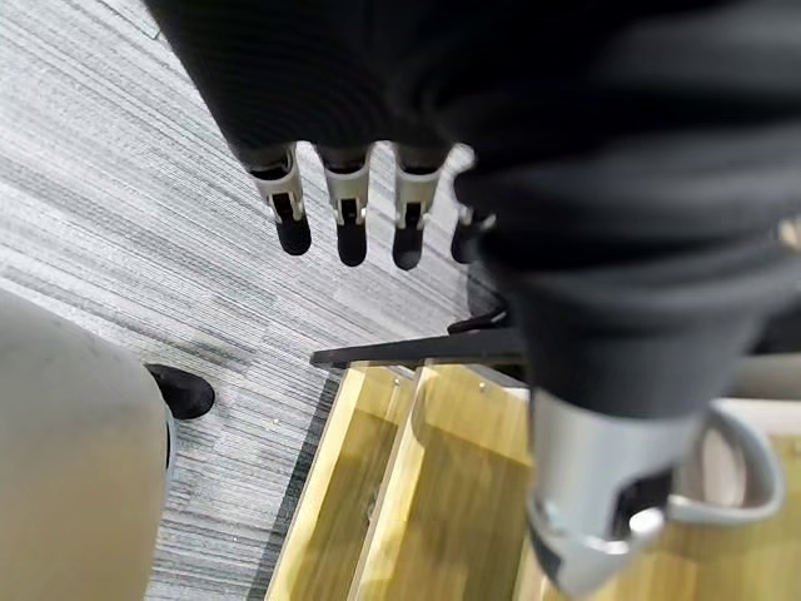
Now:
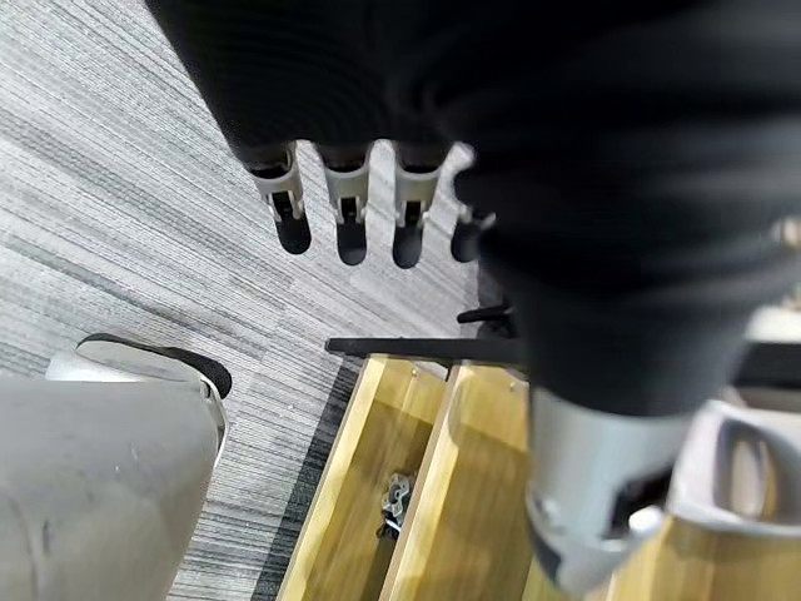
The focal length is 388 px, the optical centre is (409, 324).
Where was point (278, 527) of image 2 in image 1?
[267, 542]
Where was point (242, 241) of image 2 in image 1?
[224, 263]
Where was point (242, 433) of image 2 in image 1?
[227, 447]
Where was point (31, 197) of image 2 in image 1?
[27, 231]
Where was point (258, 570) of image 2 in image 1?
[247, 586]
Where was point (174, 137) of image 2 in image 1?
[158, 172]
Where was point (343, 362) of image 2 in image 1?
[329, 375]
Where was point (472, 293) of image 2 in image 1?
[462, 304]
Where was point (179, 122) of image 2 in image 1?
[163, 159]
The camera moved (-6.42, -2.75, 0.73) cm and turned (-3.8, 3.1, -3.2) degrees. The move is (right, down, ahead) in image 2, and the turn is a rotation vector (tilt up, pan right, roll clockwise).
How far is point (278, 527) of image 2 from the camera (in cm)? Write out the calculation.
In image 1: (267, 542)
Lens distortion: small
With the camera's turn undone = (267, 542) rotated by (3.8, -3.1, 3.2) degrees = (237, 505)
Disparity in x = 237 - 278 = -41 px
Pixels from centre = 237 - 409 = -172 px
Depth = (focal length * move right - pixels from centre * move ahead) / disparity = (388 * (-6.42) - (-172) * 0.73) / (-41) = (-2490.96 - (-125.56)) / (-41) = -2365.4 / (-41) = 57.7 cm
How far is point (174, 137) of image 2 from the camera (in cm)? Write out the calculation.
In image 1: (158, 172)
Lens distortion: small
With the camera's turn undone = (158, 172) rotated by (3.8, -3.1, 3.2) degrees = (129, 119)
Disparity in x = 129 - 174 = -45 px
Pixels from centre = 129 - 409 = -280 px
Depth = (focal length * move right - pixels from centre * move ahead) / disparity = (388 * (-6.42) - (-280) * 0.73) / (-45) = (-2490.96 - (-204.4)) / (-45) = -2286.56 / (-45) = 50.8 cm
